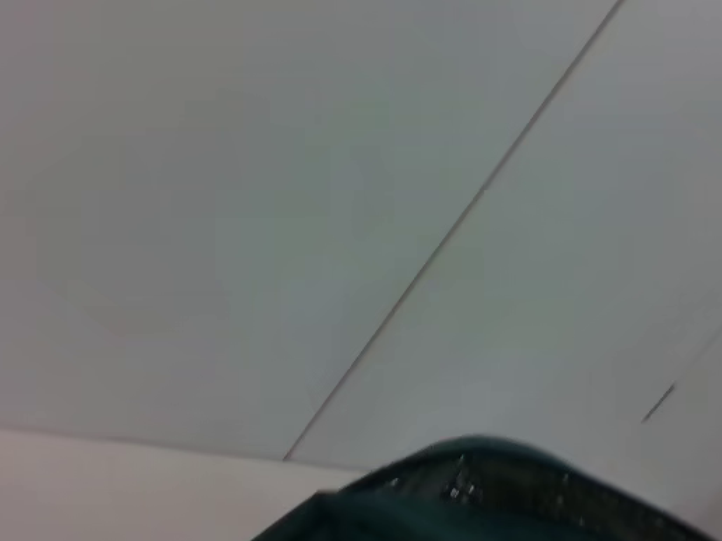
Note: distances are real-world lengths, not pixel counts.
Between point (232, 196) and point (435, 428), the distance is 11.2 inches.
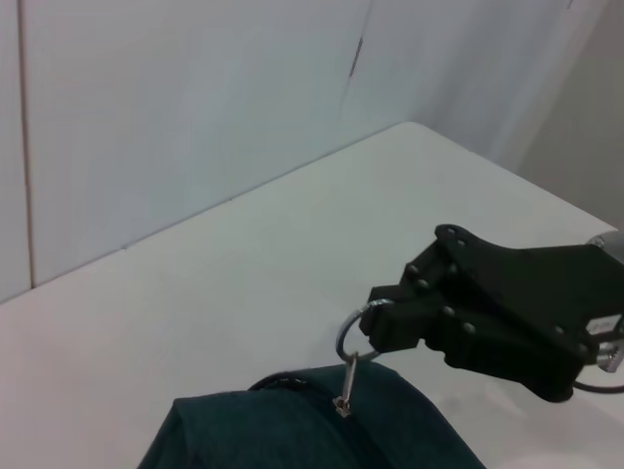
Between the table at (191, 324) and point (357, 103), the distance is 14.5 inches.
